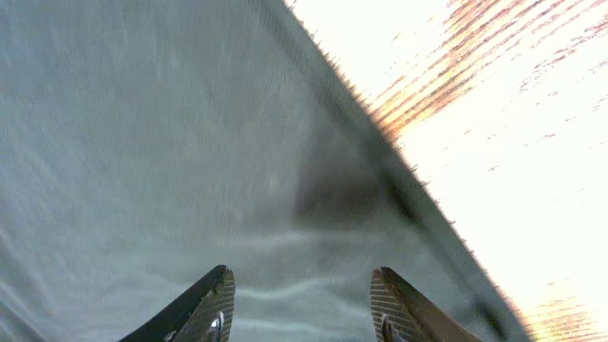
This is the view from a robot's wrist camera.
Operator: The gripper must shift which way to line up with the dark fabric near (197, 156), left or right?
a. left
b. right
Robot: a
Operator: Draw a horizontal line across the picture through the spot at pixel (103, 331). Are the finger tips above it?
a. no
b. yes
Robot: b
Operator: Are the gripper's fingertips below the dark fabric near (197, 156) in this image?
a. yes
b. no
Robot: a
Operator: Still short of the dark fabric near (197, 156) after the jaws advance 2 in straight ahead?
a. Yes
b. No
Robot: a
